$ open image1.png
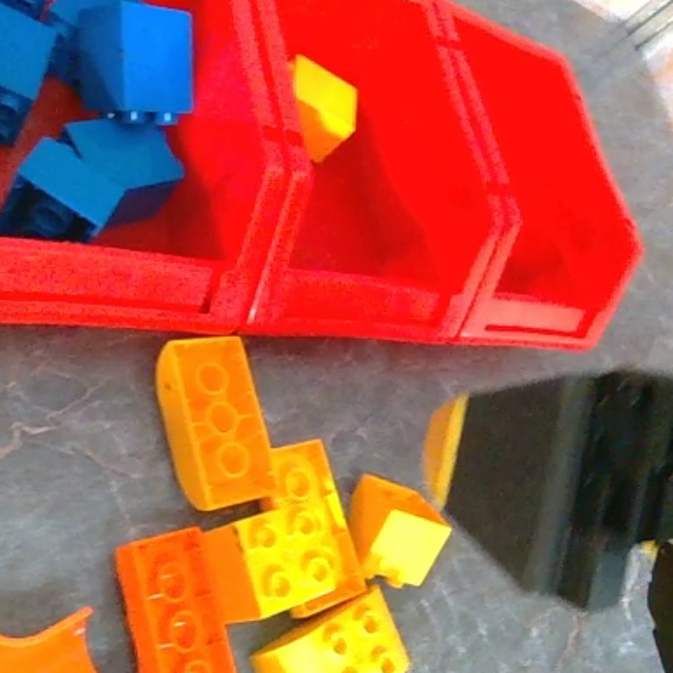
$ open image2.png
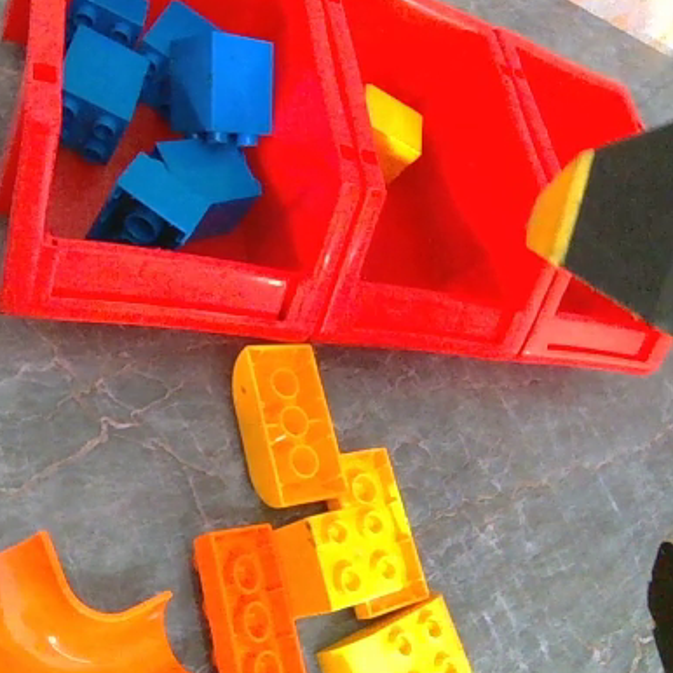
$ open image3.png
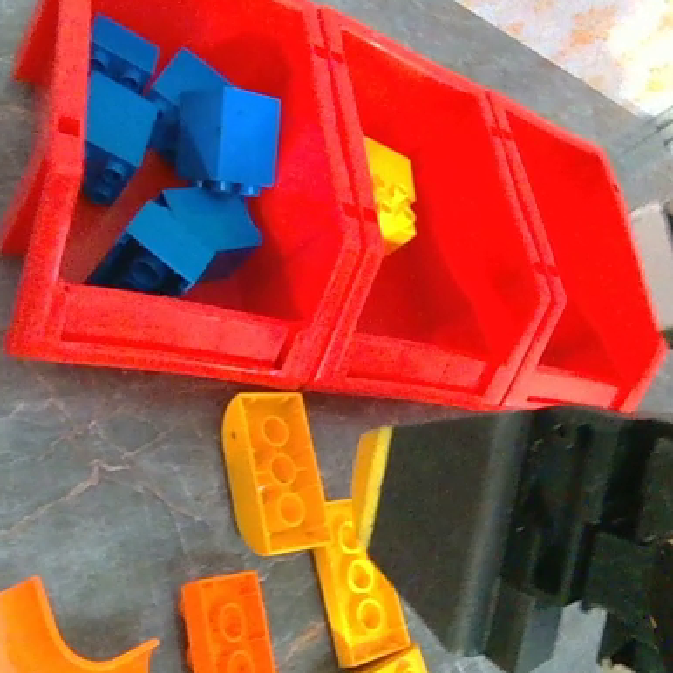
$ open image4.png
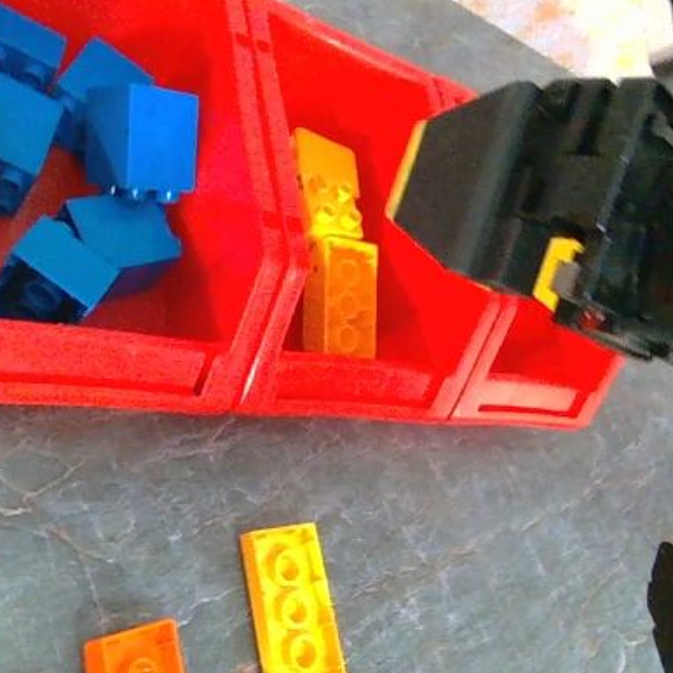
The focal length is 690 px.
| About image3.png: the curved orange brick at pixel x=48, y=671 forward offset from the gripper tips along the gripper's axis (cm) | 6.4 |
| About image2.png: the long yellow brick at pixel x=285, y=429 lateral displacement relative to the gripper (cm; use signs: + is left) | +1.0 |
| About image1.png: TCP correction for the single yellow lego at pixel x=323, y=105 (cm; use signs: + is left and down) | (-0.5, -2.1) |
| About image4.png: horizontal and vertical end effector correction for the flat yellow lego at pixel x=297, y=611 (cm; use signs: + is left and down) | (+0.5, +14.7) |
